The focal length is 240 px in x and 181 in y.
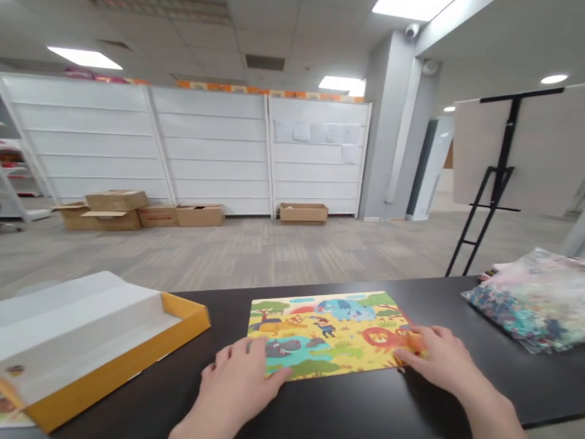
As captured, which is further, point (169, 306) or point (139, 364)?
point (169, 306)

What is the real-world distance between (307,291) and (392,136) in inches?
96.47

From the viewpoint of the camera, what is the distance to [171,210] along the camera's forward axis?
302.9 cm

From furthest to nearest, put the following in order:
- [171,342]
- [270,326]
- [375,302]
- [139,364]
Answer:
1. [375,302]
2. [270,326]
3. [171,342]
4. [139,364]

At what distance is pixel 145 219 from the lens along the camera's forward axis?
9.839 feet

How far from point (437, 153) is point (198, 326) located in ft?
11.451

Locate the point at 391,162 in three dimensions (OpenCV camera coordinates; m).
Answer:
(1.196, -0.900, 2.968)

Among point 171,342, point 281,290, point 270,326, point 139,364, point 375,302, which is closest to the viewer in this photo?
point 139,364

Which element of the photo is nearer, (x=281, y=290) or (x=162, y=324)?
(x=162, y=324)

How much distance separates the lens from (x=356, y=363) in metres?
0.330

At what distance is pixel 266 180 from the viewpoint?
122.26 inches

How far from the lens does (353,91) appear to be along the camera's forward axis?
12.538 feet

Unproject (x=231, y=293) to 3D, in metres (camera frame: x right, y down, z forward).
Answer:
(-0.387, 0.627, 1.552)

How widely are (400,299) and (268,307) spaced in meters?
0.964

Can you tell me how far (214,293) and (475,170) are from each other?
66.91 inches

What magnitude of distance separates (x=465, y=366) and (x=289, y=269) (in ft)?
5.137

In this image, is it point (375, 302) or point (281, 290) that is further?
point (281, 290)

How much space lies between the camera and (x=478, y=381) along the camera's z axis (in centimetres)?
23.1

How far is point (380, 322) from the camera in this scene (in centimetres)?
42.7

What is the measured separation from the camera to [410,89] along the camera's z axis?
2.602 meters

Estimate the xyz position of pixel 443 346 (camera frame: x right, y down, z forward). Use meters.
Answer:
(0.204, 0.226, 0.285)

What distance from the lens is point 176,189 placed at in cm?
319.0

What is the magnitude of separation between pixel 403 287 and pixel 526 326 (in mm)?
1035
